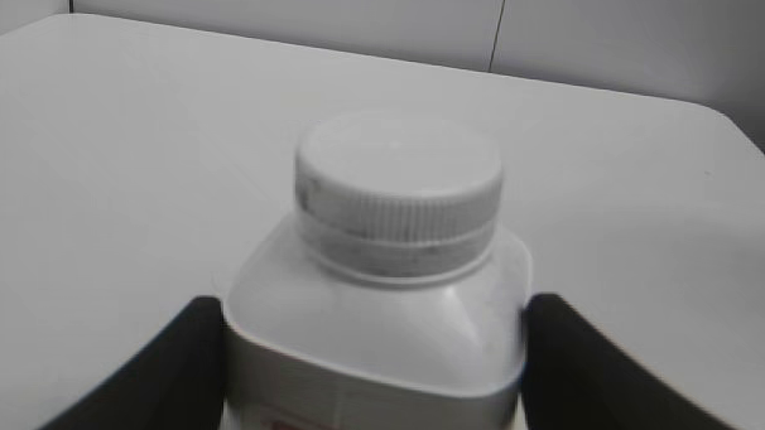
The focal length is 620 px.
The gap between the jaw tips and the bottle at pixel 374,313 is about 28 mm.
